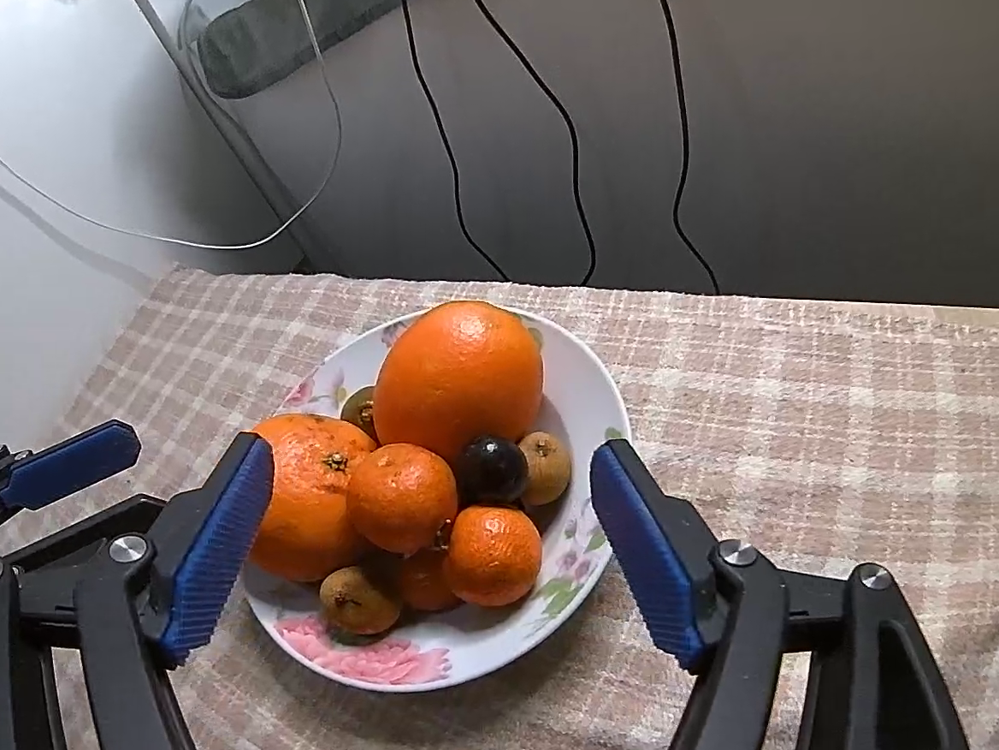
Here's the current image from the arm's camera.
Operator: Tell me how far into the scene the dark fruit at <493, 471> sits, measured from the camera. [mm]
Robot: Around 168 mm
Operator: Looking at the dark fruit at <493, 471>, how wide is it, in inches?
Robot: Around 0.9 in
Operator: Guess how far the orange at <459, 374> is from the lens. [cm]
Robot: Around 18.6 cm
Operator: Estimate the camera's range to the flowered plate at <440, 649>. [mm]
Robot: Around 157 mm
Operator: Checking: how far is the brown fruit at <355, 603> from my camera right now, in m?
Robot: Around 0.165 m
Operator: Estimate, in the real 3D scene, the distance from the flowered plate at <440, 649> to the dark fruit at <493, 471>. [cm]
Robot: Around 6.8 cm
